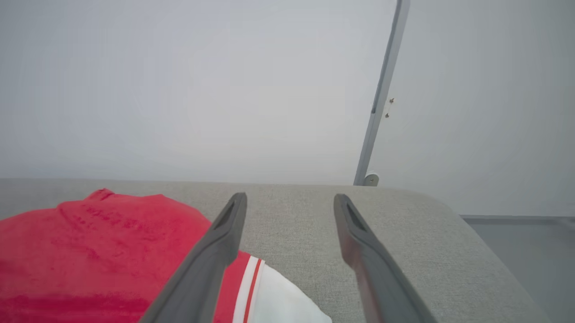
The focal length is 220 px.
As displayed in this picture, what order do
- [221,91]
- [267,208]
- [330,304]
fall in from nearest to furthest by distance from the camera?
[330,304], [267,208], [221,91]

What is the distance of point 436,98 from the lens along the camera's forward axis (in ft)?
1.808

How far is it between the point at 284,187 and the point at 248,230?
0.125 metres

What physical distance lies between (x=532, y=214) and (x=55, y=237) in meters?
1.263

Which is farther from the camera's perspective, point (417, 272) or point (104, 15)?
point (104, 15)

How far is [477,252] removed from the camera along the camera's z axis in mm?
302

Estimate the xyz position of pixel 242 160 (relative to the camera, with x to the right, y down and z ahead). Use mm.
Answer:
(-111, -2, 552)

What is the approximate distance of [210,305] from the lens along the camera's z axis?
0.227ft

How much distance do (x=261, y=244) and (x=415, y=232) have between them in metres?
0.225

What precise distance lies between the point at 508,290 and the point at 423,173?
0.443 metres

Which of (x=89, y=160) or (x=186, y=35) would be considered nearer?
(x=186, y=35)

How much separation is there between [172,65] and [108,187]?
0.262m

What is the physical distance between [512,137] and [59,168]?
122.0cm

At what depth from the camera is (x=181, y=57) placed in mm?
431

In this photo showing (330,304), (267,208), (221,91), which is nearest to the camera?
(330,304)

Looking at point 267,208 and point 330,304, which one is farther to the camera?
point 267,208

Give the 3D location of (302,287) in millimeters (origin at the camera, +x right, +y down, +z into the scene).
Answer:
(17, 139, 244)

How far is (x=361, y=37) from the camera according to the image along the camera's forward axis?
1.429ft

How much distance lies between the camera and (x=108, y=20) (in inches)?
15.22

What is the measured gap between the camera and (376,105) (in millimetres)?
540

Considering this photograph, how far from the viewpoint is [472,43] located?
49.0 cm

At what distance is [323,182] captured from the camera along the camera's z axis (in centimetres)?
59.5

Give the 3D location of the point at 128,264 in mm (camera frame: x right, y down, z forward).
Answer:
(-167, 109, 229)
